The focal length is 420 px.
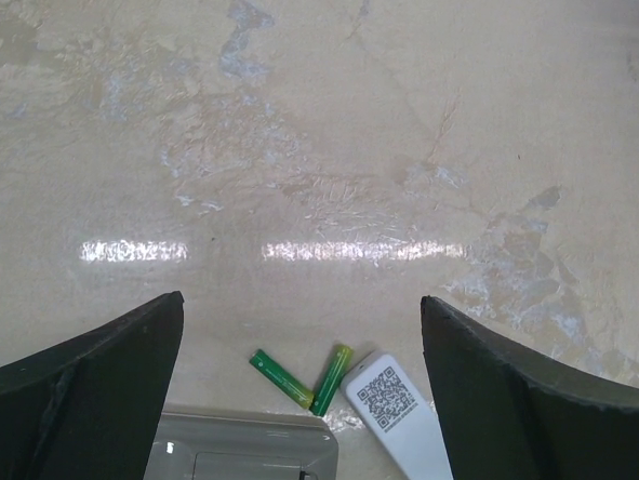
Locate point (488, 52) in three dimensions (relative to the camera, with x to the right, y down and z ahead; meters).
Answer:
(0.126, -0.140, 0.310)

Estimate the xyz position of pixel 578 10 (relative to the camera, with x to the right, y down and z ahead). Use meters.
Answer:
(0.208, -0.184, 0.330)

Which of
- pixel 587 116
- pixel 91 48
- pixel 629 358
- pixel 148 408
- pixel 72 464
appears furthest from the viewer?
pixel 587 116

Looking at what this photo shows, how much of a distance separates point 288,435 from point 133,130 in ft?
0.661

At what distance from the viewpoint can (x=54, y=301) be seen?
237 millimetres

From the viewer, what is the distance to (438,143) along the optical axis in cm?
29.2

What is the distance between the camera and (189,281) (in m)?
0.251

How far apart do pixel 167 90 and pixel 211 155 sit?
0.165 ft

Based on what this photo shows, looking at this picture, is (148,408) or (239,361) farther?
(239,361)

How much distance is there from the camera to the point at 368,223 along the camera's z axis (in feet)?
0.902

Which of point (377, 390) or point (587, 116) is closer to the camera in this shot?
point (377, 390)

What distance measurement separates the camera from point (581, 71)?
32.2cm

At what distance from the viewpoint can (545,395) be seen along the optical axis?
0.069 m

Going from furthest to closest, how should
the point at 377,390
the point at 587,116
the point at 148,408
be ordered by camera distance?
1. the point at 587,116
2. the point at 377,390
3. the point at 148,408

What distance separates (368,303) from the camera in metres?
0.268

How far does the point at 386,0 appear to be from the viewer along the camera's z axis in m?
0.301

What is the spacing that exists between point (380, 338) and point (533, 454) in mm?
197

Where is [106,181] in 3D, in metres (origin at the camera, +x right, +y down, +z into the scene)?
(-0.127, -0.035, 0.251)

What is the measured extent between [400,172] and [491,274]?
93mm

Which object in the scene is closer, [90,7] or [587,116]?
[90,7]

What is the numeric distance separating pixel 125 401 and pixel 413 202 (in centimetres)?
21.9

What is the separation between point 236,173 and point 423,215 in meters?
0.126

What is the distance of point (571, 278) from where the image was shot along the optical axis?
295mm
